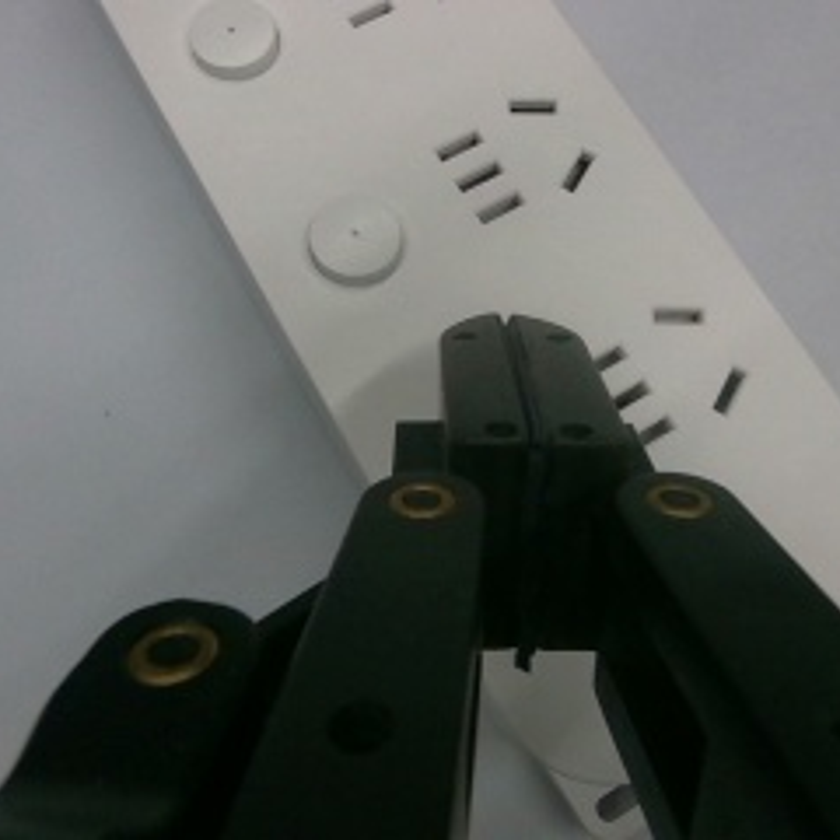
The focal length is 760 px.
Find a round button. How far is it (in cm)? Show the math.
Location: (218, 47)
Endpoints: (190, 40), (278, 40)
Apparent size = 278 - 190 = 88 px
Physical size ~ 1.4 cm
Depth = focal length * physical size / apparent size = 760 * 1.4 / 88 = 12.1 cm
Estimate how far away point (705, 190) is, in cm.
15.9
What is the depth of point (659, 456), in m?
0.112
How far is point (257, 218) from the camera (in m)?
0.120
